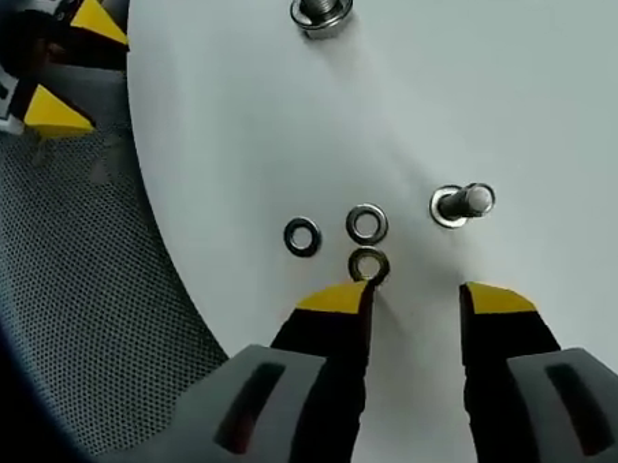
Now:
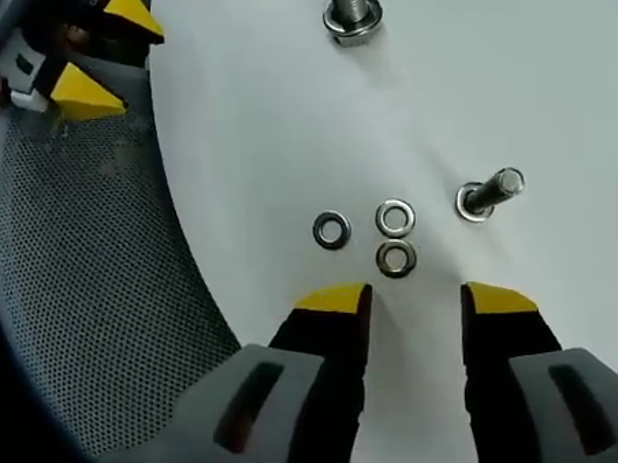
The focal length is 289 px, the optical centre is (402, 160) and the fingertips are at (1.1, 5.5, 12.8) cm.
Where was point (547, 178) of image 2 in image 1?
[530, 177]
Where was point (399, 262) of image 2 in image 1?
[372, 269]
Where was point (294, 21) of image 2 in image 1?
[265, 16]
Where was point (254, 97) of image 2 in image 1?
[225, 100]
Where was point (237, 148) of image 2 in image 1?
[209, 155]
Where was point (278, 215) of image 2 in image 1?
[250, 221]
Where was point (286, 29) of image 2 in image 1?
[256, 24]
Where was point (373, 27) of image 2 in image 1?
[343, 19]
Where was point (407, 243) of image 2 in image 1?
[379, 249]
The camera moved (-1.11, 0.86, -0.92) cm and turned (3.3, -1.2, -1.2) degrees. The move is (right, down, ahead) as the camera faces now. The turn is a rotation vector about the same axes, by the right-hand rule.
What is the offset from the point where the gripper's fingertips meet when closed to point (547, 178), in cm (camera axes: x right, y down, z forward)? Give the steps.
Same point in image 1: (530, 177)
Lens distortion: noticeable, but triangulation still works here
Without the rotation = (530, 177) rotated by (-3.3, 1.2, 1.2) degrees = (537, 197)
Disparity in y = 197 − 178 = 19 px
Pixels from centre = 197 − 160 = 37 px
Depth = (focal length × move down − pixels from centre × move ahead) / disparity = (289 × 0.86 − 37 × (-0.92)) / 19 = (248.54 − (-34.04)) / 19 = 282.58 / 19 = 14.9 cm
Right of the camera ≈ 8.2 cm
Down from the camera ≈ 1.0 cm
Offset = (right, down, depth) − fingertips = (8.2, 1.0, 14.9) − (1.1, 5.5, 12.8) = (7.1, -4.5, 2.1) cm
If I closed now, would that point be between the fingertips? no
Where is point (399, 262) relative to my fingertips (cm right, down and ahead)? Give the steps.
Same point in image 1: (372, 269)
Lens distortion: small
Without the rotation = (372, 269) rotated by (-3.3, 1.2, 1.2) degrees = (375, 288)
Disparity in y = 288 − 262 = 26 px
Pixels from centre = 288 − 160 = 128 px
Depth = (focal length × move down − pixels from centre × move ahead) / disparity = (289 × 0.86 − 128 × (-0.92)) / 26 = (248.54 − (-117.76)) / 26 = 366.3 / 26 = 14.1 cm
Right of the camera ≈ -0.1 cm
Down from the camera ≈ 5.3 cm
Offset = (right, down, depth) − fingertips = (-0.1, 5.3, 14.1) − (1.1, 5.5, 12.8) = (-1.2, -0.2, 1.3) cm
If I closed now, would that point be between the fingertips? maybe
